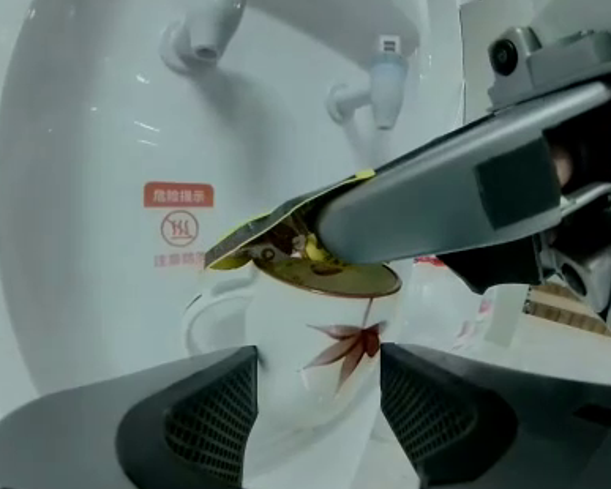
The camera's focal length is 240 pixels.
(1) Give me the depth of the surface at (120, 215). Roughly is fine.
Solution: 10cm.
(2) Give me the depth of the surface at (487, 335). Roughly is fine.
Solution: 104cm.
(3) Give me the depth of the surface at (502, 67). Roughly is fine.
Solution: 7cm.
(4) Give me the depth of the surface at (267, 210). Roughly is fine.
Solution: 16cm.
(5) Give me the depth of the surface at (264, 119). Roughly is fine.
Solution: 14cm.
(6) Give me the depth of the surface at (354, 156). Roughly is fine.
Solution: 19cm.
